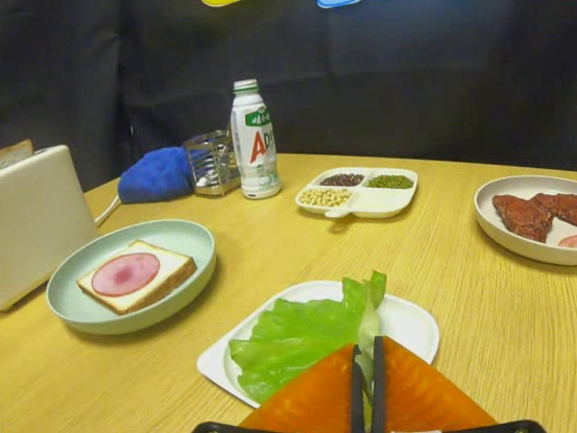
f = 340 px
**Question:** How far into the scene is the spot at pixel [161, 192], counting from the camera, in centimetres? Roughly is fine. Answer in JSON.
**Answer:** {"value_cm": 60}

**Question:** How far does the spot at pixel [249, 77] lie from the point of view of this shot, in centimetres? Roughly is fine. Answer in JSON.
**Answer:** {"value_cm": 79}

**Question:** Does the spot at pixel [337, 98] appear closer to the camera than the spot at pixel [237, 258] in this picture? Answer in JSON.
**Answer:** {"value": false}

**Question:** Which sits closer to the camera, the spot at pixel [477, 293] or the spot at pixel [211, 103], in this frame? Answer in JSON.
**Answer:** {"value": "spot at pixel [477, 293]"}

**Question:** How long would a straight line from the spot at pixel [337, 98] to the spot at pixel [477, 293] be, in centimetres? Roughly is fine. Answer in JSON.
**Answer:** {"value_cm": 57}

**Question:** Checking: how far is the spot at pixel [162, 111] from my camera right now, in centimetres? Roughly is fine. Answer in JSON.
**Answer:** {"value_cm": 103}

